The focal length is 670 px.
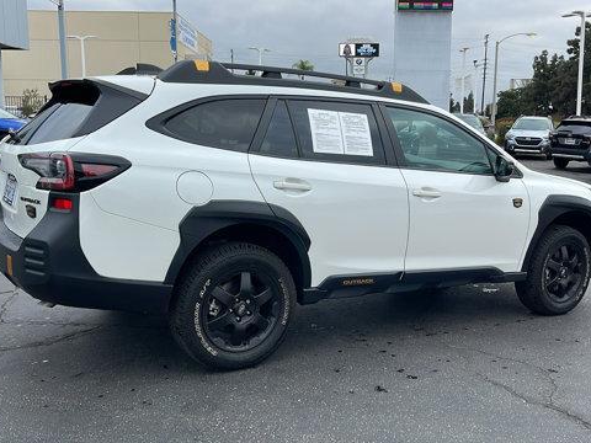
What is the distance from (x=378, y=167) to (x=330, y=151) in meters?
0.36

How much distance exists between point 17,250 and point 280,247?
151 cm

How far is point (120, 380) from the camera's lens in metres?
4.02

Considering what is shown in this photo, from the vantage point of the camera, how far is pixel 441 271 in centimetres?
470

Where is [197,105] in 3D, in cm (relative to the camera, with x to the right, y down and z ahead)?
(-58, -69, 401)

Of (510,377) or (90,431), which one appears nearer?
(90,431)

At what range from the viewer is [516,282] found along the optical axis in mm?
5327

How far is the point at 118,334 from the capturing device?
481 centimetres

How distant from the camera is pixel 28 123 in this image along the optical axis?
4474 mm

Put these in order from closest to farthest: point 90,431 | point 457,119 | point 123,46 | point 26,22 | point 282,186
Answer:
point 90,431 < point 282,186 < point 457,119 < point 26,22 < point 123,46

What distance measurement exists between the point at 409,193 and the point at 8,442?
2.74 metres

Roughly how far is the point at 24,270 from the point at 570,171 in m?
18.6

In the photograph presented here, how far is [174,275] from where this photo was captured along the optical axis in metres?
3.81

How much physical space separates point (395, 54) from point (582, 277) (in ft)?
94.1

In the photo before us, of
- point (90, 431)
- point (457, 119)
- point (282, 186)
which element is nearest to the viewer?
point (90, 431)

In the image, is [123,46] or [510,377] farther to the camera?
[123,46]

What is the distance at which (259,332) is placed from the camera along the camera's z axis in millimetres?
4217

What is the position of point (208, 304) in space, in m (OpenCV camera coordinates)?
(-0.51, 0.49, 3.99)

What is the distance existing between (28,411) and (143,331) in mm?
1299

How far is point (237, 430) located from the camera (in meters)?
3.44

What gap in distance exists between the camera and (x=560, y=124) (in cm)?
2049

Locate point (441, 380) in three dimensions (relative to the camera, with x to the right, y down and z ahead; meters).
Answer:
(0.89, 0.97, 4.07)
